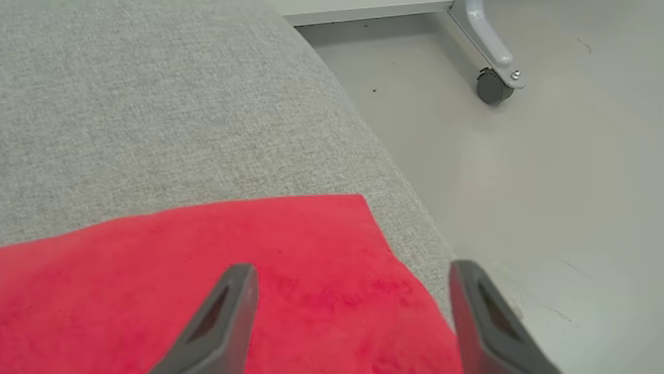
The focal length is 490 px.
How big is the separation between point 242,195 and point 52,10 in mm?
144

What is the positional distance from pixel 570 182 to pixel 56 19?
658mm

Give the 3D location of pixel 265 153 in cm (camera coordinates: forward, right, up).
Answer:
(23.2, -3.1, 1.5)

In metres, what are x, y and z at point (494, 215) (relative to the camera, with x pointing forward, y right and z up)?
(0.635, 0.212, -0.037)

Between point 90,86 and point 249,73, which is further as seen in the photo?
point 249,73

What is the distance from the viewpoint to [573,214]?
2.164 feet

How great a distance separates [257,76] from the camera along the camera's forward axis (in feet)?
0.870

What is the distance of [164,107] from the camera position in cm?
23.5

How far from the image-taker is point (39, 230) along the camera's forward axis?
0.599 feet

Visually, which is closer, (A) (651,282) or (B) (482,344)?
(B) (482,344)

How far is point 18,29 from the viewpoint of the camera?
9.44 inches

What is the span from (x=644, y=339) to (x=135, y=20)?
0.615 m

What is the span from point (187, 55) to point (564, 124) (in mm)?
680

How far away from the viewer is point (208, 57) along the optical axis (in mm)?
264

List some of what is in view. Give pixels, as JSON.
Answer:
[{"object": "red garment", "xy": [98, 357]}]

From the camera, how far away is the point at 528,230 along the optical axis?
0.627 meters

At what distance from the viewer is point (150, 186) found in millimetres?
206

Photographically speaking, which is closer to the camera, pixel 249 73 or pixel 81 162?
pixel 81 162
